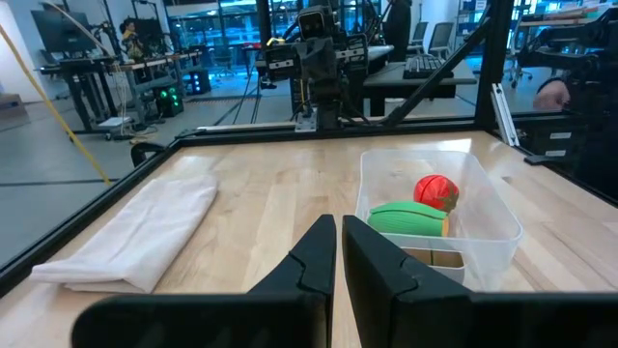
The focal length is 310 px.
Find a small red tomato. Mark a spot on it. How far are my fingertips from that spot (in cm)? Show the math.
Where the fingertips would meet: pixel (340, 232), depth ≈ 11.0 cm
Small red tomato: pixel (436, 191), depth ≈ 36.8 cm
Forward = object depth - fingertip depth = 36.8 - 11.0 = 25.8 cm
Right of the fingertips ≈ 13.7 cm
Down from the fingertips ≈ -0.2 cm
Straight-line distance = sqrt(forward^2 + right^2 + down^2) = sqrt(25.8^2 + 13.7^2 + (-0.2)^2) = 29.2 cm
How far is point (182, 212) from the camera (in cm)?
44.1
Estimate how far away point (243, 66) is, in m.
4.504
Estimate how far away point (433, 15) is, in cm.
385.3
